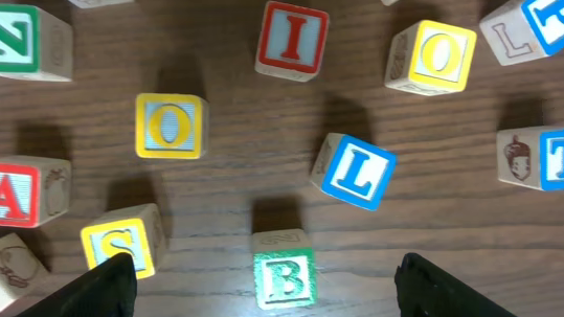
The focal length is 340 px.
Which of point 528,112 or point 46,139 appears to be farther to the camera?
point 528,112

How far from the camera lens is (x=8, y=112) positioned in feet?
0.57

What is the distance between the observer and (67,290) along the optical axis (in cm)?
6.9

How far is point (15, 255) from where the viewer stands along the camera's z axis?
0.550ft

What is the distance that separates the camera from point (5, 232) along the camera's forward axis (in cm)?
17.9

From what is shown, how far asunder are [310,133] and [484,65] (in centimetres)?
10.9

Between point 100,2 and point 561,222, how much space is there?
11.54 inches

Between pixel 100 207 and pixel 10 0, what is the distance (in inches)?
4.67

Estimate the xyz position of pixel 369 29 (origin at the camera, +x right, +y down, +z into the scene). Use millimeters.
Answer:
(49, -72, 190)

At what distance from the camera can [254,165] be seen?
191 mm

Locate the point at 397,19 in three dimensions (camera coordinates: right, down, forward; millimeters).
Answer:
(64, -78, 192)

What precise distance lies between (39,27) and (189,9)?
7.2cm

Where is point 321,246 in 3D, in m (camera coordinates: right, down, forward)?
(0.023, 0.051, 0.200)

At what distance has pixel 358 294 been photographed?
206mm

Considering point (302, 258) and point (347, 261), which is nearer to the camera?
point (302, 258)

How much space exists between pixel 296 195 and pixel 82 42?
0.469ft

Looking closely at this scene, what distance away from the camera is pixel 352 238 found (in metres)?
0.20

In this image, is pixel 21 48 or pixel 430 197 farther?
pixel 430 197

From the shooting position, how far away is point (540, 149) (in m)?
0.18

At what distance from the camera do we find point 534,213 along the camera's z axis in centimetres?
21.3

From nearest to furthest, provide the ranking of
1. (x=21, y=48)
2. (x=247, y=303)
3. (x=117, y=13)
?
(x=21, y=48)
(x=117, y=13)
(x=247, y=303)

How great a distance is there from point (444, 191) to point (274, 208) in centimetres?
10.1

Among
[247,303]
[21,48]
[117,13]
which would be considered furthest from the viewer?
[247,303]
